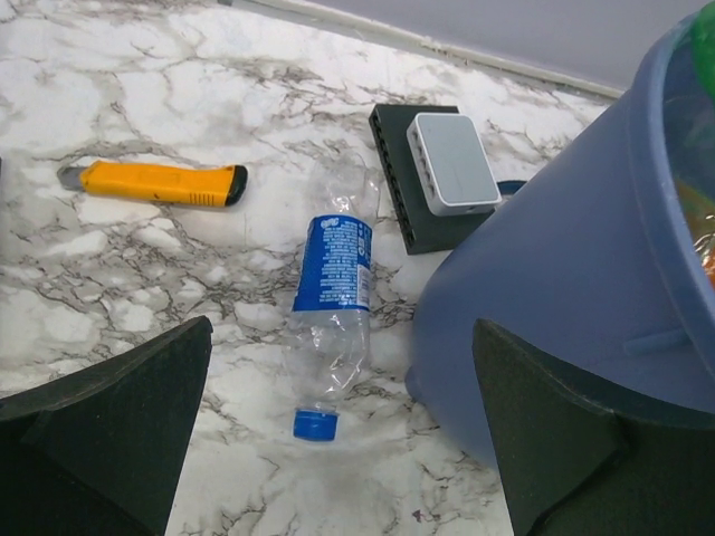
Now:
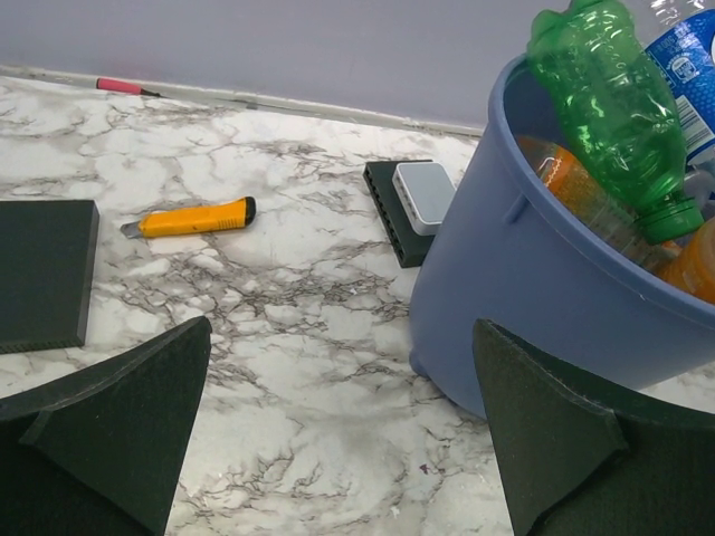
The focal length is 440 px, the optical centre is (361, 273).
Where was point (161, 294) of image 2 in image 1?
[94, 284]
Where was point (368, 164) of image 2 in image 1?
[376, 106]
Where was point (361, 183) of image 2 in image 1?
[365, 131]
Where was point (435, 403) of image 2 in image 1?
[434, 434]
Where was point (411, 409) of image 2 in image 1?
[407, 441]
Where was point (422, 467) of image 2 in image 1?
[416, 513]
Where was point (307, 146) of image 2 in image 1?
[298, 70]
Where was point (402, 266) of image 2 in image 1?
[409, 252]
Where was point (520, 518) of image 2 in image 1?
on the gripper
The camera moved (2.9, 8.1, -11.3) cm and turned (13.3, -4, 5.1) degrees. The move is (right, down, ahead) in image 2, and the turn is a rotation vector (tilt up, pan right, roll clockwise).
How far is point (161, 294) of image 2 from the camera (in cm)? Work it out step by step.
Same point in image 1: (94, 284)
Lens distortion: small
Without the rotation = (94, 284) rotated by (-13.3, 4, -5.1) degrees = (132, 409)
Parallax in y = 409 − 294 = 115 px
Pixels from centre = 409 − 273 = 136 px
Depth = (focal length × move down − pixels from centre × move ahead) ÷ parallax = (440 × 8.1 − 136 × (-11.3)) ÷ 115 = (3564 − (-1536.8)) ÷ 115 = 5100.8 ÷ 115 = 44.4 cm
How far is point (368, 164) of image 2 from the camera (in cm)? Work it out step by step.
Same point in image 1: (376, 106)
Lens distortion: small
Without the rotation = (376, 106) rotated by (-13.3, 4, -5.1) degrees = (395, 213)
Parallax in y = 213 − 164 = 49 px
Pixels from centre = 213 − 273 = -60 px
Depth = (focal length × move down − pixels from centre × move ahead) ÷ parallax = (440 × 8.1 − (-60) × (-11.3)) ÷ 49 = (3564 − 678) ÷ 49 = 2886 ÷ 49 = 58.9 cm
